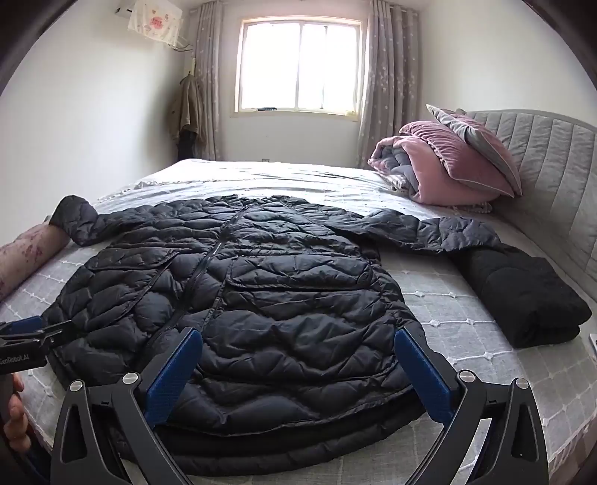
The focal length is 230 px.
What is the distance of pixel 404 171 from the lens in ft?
3.084

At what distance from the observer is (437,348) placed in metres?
0.248

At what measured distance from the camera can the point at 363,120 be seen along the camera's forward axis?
202.8 centimetres

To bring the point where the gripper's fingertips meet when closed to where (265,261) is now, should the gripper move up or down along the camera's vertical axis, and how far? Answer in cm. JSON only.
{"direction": "up", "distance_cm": 3.4}

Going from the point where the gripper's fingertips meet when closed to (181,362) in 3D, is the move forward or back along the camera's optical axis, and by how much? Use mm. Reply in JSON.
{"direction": "back", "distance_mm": 48}

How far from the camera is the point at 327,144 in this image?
7.551ft

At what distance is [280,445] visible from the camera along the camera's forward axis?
13.8 centimetres

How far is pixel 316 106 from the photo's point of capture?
2.204 metres

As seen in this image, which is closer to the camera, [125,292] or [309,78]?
[125,292]

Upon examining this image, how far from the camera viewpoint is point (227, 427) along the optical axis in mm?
140

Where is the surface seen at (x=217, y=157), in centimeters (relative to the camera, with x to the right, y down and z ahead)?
(-93.4, -118.5, 229.5)

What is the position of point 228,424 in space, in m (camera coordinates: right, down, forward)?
(-0.057, 0.133, 0.142)

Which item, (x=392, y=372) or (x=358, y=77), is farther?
(x=358, y=77)

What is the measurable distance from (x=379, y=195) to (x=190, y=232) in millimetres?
763

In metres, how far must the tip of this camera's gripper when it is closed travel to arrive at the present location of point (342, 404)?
0.104

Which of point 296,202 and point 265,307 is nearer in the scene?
point 265,307

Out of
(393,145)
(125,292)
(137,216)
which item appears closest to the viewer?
(125,292)

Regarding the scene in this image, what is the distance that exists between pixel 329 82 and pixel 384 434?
9.656 feet

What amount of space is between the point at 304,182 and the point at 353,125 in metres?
1.768

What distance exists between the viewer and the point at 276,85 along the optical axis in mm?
2067

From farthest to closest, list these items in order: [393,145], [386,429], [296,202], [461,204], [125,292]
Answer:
[393,145], [461,204], [296,202], [125,292], [386,429]

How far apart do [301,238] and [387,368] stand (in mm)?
293

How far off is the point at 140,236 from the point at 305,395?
0.457 m

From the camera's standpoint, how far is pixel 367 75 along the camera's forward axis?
5.761ft

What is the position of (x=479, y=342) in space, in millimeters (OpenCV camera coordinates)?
(277, 126, 248)

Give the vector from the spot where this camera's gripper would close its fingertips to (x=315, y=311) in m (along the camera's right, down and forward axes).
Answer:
(0.018, 0.024, 0.132)

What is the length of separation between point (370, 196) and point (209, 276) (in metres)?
0.746
